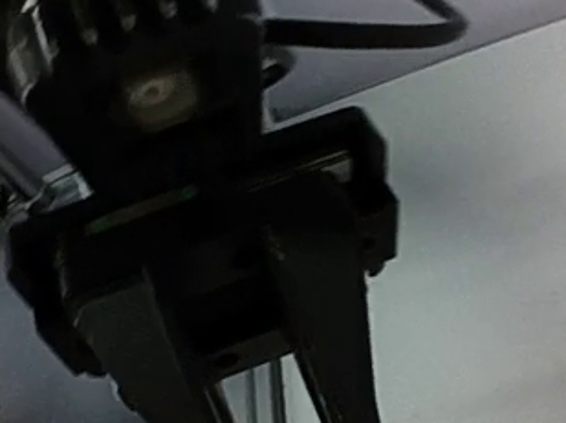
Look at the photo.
The range from the camera to point (110, 193) is 5.9 inches.
The range from the camera to point (440, 249) is 19.3 inches.
The range from the camera to point (65, 282) is 5.5 inches.
The range from the camera to point (132, 211) is 5.9 inches.
The range from the camera to point (424, 374) is 17.1 inches.
The range from the camera to point (171, 259) is 5.6 inches.
From the look of it, point (6, 328) is 25.7 inches from the camera.
distance from point (65, 282) to point (132, 211) is roughly 0.9 inches
